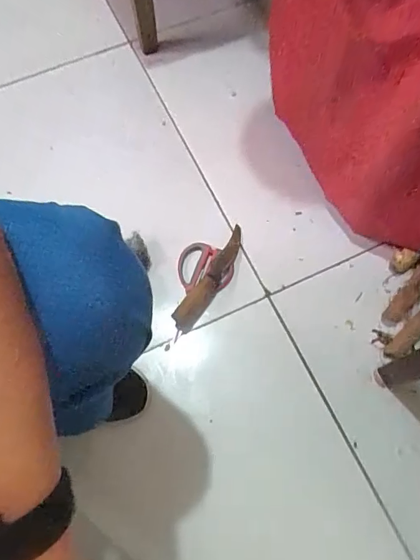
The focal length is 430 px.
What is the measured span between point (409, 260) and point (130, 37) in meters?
0.646

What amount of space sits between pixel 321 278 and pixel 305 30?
1.190 ft

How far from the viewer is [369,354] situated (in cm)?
64.3

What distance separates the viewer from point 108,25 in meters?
0.847

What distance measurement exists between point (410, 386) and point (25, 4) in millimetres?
1071

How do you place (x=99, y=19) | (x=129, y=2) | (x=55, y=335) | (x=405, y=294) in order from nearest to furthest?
(x=55, y=335), (x=405, y=294), (x=129, y=2), (x=99, y=19)

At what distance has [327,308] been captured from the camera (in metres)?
0.670

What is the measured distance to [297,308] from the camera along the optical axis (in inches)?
26.77

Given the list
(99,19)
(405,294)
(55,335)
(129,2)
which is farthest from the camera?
(99,19)

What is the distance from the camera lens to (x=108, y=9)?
81.5 cm

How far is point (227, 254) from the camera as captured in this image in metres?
0.676

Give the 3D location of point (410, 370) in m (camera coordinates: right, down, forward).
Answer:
(0.284, 0.128, 0.612)

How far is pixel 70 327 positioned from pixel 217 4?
800 millimetres

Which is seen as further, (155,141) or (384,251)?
(155,141)

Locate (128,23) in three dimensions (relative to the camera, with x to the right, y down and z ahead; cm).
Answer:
(-15.2, -47.5, 80.0)

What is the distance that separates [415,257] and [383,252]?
47mm

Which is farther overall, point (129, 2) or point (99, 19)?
point (99, 19)

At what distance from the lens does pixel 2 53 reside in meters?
1.085

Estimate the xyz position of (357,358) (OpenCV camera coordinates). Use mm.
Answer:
(222, 118, 647)

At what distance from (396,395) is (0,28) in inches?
44.84

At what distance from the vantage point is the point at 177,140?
779 millimetres

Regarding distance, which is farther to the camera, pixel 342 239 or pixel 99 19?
pixel 99 19

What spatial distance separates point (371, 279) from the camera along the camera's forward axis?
2.238 feet
